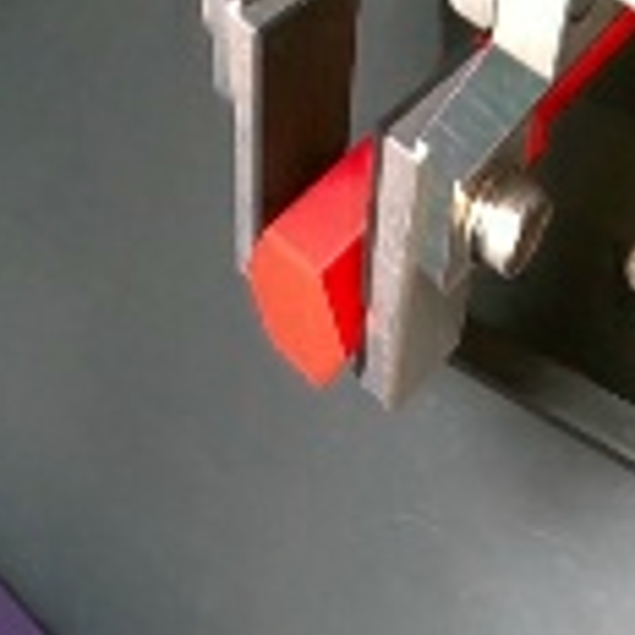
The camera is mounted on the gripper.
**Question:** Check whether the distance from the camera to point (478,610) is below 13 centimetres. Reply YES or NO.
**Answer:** NO

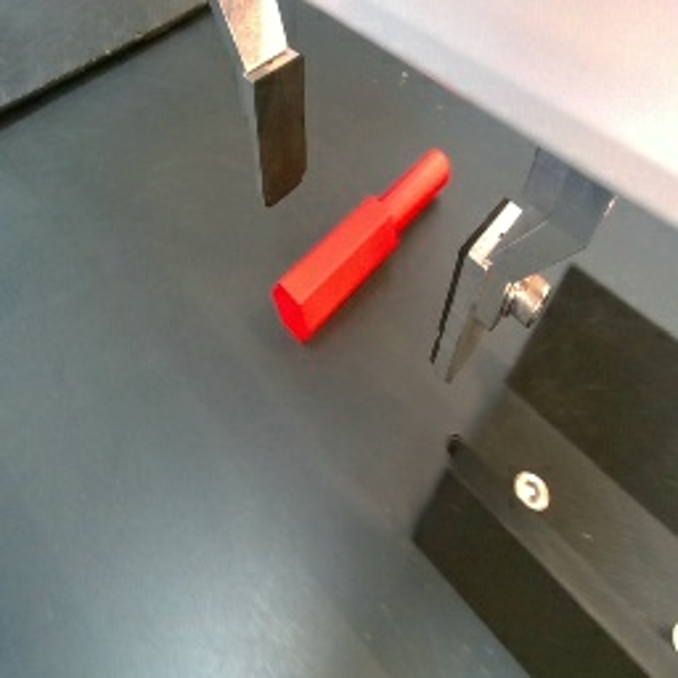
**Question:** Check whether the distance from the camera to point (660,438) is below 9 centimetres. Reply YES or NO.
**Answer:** NO

